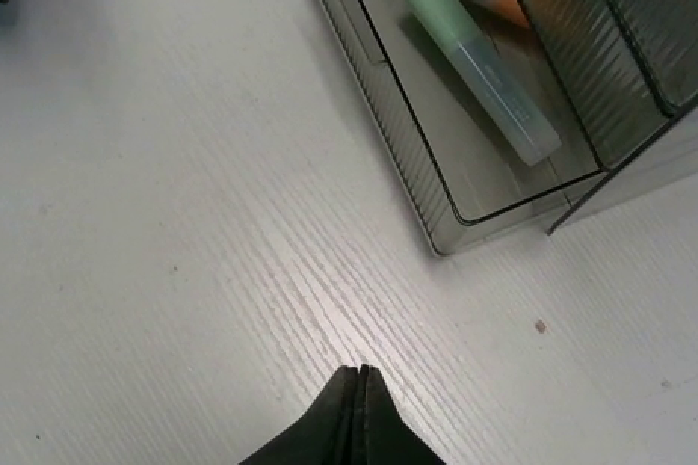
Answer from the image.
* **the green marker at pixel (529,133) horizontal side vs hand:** right
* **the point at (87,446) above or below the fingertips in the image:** below
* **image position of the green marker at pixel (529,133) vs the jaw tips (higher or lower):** higher
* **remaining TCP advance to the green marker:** 18.8 cm
